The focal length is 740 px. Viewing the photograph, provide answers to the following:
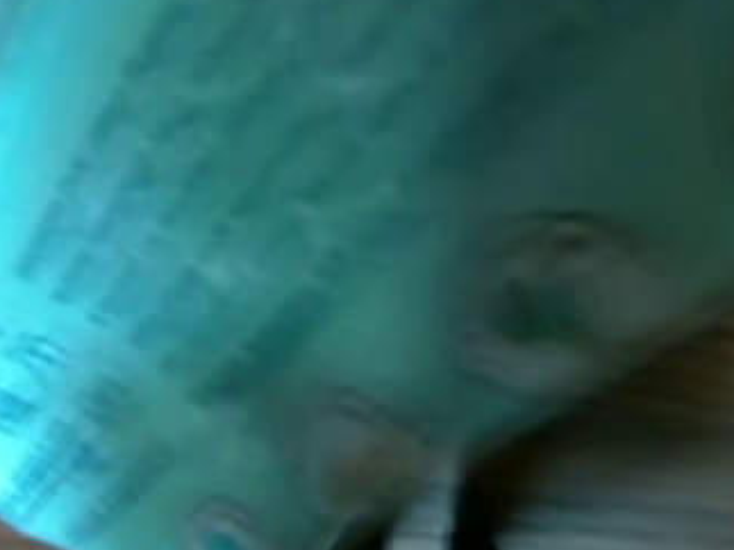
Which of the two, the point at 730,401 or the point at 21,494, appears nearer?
the point at 730,401

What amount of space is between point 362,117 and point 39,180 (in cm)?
3.6

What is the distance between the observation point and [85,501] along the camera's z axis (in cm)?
10.8

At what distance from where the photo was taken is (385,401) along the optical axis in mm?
84

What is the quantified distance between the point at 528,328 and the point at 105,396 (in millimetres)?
54

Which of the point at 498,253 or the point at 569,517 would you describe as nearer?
the point at 498,253

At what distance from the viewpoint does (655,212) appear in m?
0.065

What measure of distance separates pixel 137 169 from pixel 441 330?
0.114 feet

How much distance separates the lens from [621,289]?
7.0 cm

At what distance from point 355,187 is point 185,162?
0.017m

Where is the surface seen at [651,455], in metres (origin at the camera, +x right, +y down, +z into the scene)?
(0.033, 0.021, 0.082)

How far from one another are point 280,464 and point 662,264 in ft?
0.173

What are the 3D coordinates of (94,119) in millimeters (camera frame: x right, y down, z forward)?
(-26, -15, 73)

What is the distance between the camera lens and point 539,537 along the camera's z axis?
0.310ft

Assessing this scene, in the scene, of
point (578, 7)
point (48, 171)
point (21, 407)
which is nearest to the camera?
point (578, 7)

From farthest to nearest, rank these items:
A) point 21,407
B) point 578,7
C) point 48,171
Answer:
1. point 21,407
2. point 48,171
3. point 578,7

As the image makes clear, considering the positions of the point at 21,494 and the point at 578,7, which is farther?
the point at 21,494

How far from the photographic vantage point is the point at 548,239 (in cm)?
6.9

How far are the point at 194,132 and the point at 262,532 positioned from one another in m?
0.057

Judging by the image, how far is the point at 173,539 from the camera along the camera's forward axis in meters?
0.106

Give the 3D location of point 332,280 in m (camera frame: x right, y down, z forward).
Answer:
(-0.003, 0.001, 0.077)

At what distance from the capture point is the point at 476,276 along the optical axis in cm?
7.3

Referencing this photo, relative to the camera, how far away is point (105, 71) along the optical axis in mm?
70
